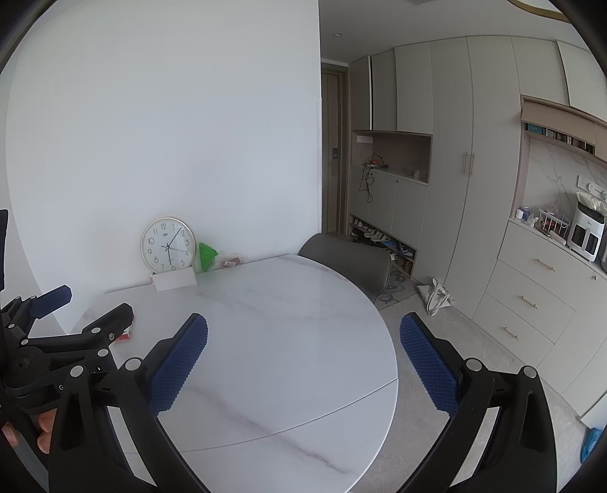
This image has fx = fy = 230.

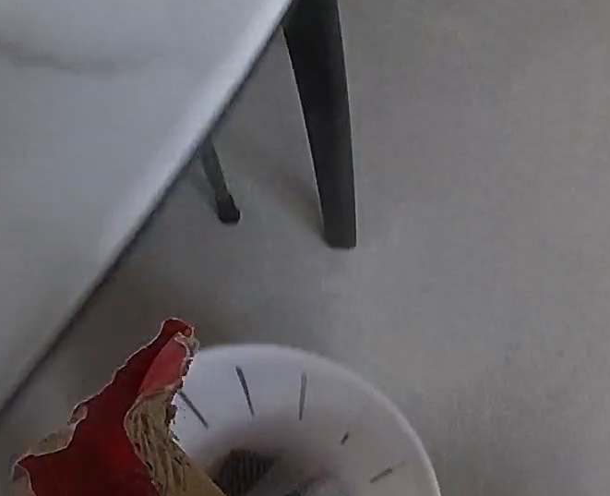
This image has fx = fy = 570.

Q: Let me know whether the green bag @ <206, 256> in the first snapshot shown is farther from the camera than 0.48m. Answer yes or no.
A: yes
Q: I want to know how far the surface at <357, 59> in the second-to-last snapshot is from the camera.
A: 1.97m
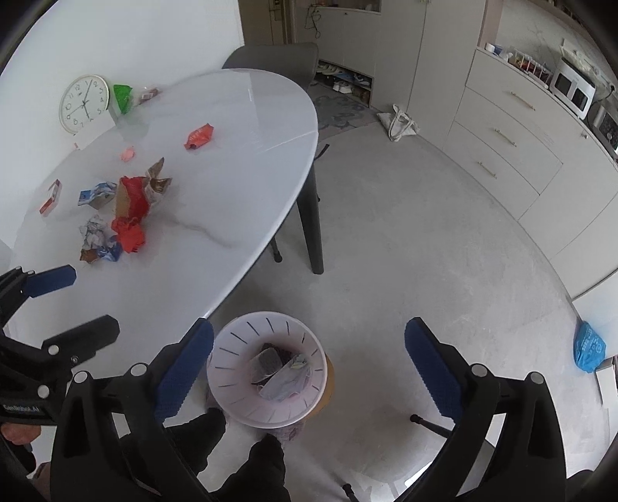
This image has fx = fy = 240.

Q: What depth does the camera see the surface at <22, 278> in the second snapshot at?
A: 0.14m
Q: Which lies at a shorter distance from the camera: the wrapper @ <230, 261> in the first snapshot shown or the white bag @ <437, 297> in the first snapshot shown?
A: the wrapper
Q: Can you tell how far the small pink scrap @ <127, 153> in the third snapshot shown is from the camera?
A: 0.43m
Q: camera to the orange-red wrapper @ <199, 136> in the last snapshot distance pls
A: 0.42m
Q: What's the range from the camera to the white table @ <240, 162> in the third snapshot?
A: 0.40m
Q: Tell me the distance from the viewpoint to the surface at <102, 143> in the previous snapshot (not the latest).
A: 0.16m
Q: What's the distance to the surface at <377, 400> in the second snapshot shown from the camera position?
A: 0.34m
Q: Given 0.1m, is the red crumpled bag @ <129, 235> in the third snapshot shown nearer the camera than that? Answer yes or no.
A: no
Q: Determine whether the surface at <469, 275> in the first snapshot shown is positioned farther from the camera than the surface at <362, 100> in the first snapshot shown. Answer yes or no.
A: no
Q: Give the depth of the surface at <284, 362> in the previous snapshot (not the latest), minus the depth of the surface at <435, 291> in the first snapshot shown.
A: -1.41m
